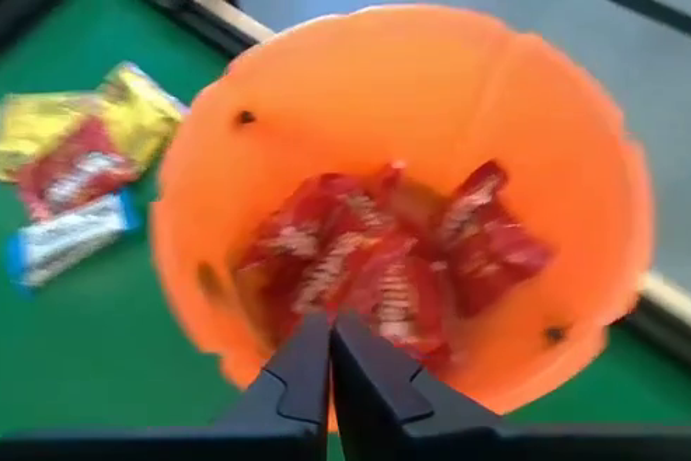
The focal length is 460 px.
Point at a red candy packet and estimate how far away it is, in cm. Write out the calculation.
Pixel: (83, 170)
Edge pixels: (27, 205), (114, 146)
Apparent size = sqrt((114 - 27)^2 + (205 - 146)^2) = 105 px
True size: about 8.0 cm
Depth = focal length * true size / apparent size = 460 * 8.0 / 105 = 35.0 cm
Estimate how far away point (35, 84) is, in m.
0.39
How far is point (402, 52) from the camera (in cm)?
20.9
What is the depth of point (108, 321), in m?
0.31
